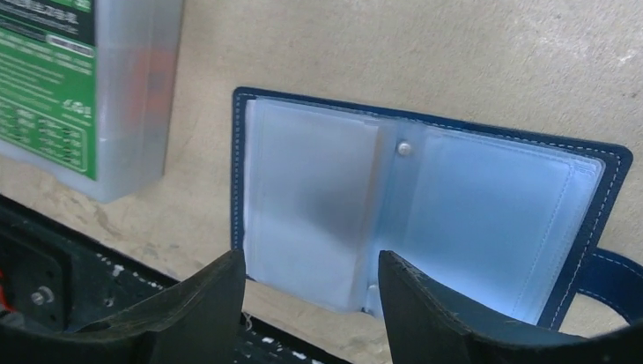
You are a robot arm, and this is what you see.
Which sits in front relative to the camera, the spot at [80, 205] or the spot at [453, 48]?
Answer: the spot at [453, 48]
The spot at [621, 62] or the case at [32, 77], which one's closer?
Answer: the spot at [621, 62]
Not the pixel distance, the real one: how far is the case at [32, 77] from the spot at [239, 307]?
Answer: 13.3 centimetres
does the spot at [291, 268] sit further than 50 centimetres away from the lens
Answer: no
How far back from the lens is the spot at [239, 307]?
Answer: 13.3 centimetres
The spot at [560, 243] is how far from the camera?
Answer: 14.5 centimetres
